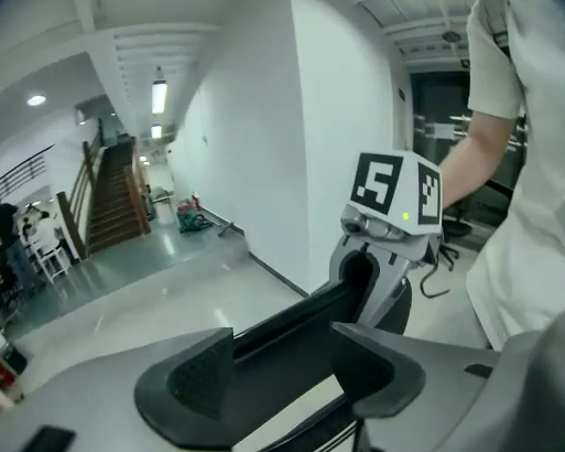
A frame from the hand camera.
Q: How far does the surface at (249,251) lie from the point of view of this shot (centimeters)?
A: 208.3 centimeters
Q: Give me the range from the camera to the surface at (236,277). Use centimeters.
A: 172.7 centimeters
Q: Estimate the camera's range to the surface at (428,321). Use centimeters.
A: 93.4 centimeters
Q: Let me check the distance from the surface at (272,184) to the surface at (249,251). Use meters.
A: 1.093 meters
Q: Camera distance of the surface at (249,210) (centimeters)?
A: 170.6 centimeters
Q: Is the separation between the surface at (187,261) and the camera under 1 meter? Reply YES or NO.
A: NO
